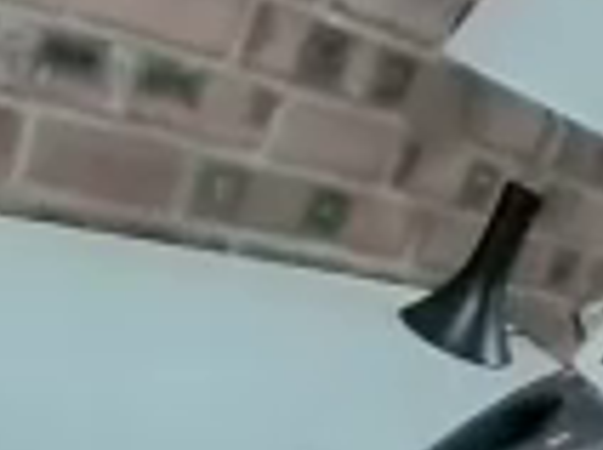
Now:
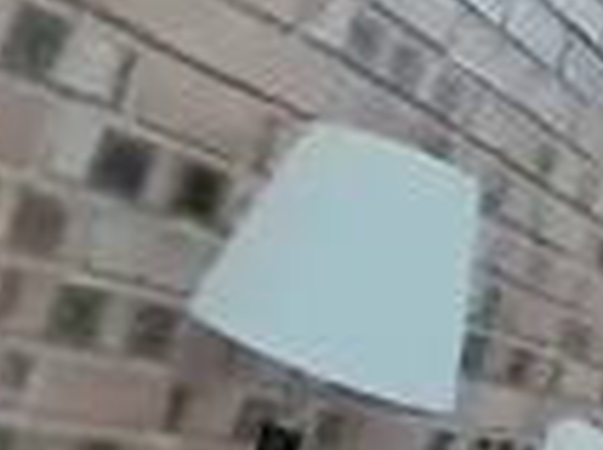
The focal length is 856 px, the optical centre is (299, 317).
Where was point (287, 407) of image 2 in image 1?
[522, 168]
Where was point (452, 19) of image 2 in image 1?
out of view
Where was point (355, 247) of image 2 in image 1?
out of view
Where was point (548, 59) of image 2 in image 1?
out of view
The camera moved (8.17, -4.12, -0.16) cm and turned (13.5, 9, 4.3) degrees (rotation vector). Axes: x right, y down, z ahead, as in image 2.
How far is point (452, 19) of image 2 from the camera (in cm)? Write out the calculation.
Same point in image 1: out of view, so can't triangulate
Depth by eye: about 82.5 cm
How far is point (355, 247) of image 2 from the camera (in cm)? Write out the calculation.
Same point in image 1: out of view, so can't triangulate
Depth by eye: about 58.5 cm
